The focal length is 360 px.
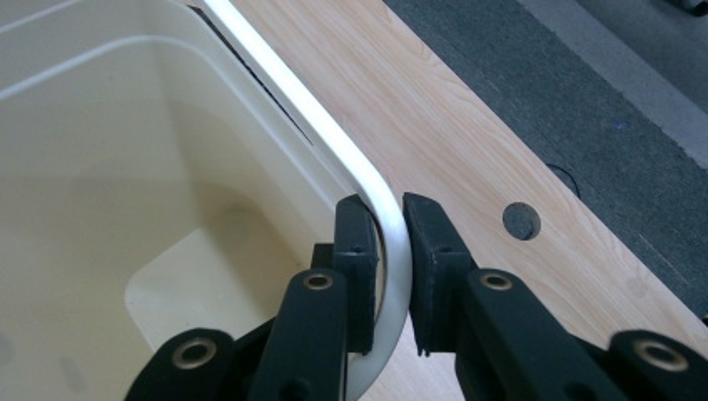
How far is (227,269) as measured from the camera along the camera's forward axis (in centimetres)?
33.6

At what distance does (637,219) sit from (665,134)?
0.37m

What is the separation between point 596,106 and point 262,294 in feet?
4.60

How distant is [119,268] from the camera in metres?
0.30

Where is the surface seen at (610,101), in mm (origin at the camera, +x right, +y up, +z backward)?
(921, 355, -1290)

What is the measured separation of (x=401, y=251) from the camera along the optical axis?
89mm

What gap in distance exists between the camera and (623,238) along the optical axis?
3.682ft

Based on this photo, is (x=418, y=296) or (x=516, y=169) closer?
(x=418, y=296)

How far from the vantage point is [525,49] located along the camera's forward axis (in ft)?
4.38

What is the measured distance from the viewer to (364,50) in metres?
0.52

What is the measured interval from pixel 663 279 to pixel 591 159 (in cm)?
41.9

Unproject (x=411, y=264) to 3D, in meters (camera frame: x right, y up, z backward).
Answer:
(0.014, -0.016, -0.088)

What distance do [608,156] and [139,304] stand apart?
1401mm

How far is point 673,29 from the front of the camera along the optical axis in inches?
56.23

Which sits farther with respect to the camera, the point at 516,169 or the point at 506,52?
the point at 506,52

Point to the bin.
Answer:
(329, 151)

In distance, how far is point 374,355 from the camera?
8.6cm
